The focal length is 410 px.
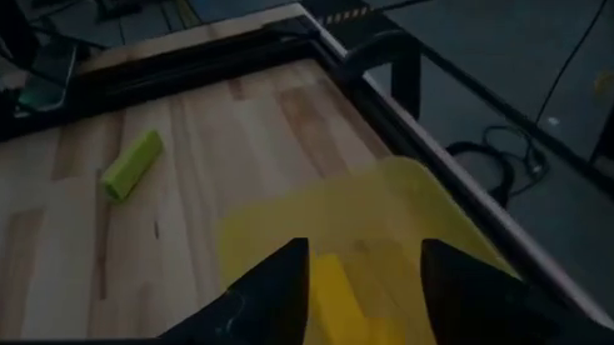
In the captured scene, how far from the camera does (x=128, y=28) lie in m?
2.93

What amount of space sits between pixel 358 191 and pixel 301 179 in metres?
0.10

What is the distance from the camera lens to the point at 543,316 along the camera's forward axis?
2.44 inches

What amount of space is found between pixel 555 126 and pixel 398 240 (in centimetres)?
164.3

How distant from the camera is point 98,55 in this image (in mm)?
562

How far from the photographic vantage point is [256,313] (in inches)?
2.56

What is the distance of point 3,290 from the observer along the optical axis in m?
0.29

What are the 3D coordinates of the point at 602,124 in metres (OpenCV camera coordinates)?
(1.185, -0.194, 1.566)

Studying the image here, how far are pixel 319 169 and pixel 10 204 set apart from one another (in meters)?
0.27

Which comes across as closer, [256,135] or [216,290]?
[216,290]

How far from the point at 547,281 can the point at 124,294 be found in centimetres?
26.7

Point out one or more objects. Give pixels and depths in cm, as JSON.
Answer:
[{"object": "yellow block", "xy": [337, 314], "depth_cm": 23.0}, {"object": "greenish block", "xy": [131, 164], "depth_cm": 35.6}, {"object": "yellow tray", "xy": [350, 233], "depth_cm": 26.4}]

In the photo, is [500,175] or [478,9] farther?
[478,9]

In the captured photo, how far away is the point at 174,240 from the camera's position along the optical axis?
308 mm

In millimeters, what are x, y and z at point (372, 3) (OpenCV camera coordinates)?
(442, -1145, 2757)

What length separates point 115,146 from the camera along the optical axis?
411 millimetres

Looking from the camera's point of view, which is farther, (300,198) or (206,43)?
(206,43)

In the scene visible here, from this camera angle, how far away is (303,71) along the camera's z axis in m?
0.47
